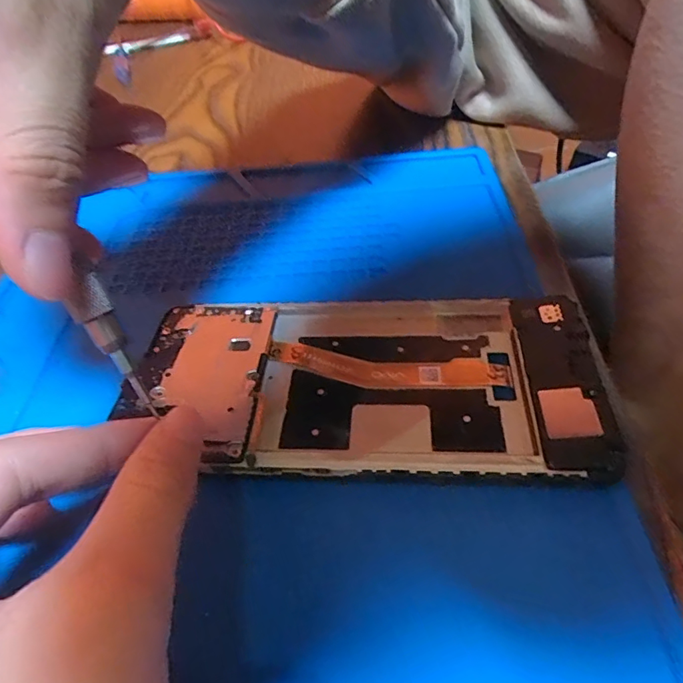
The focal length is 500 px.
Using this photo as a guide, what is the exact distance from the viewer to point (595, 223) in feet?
1.641

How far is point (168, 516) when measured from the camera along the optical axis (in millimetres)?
104

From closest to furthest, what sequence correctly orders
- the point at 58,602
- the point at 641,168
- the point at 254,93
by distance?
1. the point at 58,602
2. the point at 641,168
3. the point at 254,93

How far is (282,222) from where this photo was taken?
239 mm

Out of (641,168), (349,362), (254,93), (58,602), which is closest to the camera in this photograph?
(58,602)

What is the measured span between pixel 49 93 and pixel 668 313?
0.287m

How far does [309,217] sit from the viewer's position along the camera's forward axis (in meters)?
0.239

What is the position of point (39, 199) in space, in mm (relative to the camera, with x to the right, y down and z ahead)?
(-61, -29, 101)

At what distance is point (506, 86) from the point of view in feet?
0.893

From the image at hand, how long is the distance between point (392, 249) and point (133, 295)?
0.371ft

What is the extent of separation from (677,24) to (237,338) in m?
0.208

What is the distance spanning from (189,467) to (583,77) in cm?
28.9

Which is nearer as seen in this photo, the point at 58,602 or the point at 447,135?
the point at 58,602

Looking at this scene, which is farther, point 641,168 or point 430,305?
point 641,168

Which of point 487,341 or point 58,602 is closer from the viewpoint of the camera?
point 58,602

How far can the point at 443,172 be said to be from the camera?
26.0 cm

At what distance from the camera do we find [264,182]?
0.875ft

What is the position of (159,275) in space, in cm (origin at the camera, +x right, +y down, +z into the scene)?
(-8.0, -2.9, 21.9)

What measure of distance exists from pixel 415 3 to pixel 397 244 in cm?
9.3

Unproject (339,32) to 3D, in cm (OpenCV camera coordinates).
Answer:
(-0.1, -11.5, 18.6)

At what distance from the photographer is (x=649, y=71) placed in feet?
0.687

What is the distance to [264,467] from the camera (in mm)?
145

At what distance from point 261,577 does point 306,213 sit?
166 millimetres
